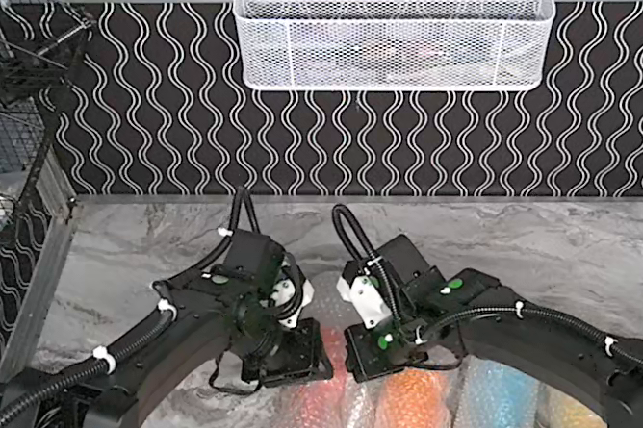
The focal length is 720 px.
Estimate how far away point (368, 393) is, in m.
0.93
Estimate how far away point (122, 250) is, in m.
1.16
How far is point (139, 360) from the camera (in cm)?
55.9
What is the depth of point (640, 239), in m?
1.18
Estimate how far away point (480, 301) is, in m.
0.69
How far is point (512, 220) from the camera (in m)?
1.21
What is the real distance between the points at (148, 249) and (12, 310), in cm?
23.0
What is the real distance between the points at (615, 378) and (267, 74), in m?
0.59
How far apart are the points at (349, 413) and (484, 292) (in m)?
0.30
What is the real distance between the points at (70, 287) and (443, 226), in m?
0.61
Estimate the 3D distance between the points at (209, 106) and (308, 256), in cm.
28.4
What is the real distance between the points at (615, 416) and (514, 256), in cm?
64.0
